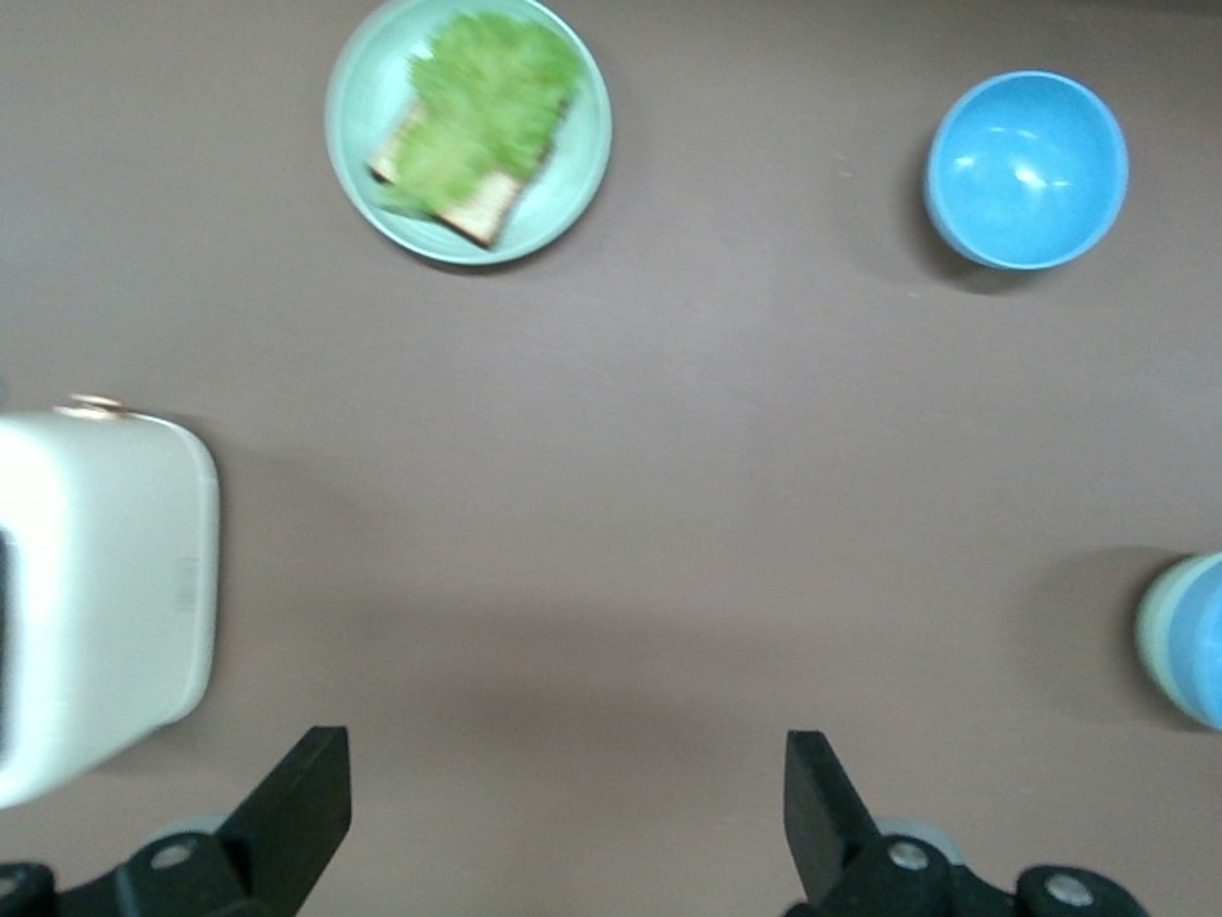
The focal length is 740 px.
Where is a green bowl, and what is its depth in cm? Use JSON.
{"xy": [1152, 631], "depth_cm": 53.5}
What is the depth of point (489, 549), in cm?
56.5
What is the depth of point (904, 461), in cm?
56.1
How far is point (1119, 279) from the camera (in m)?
0.55
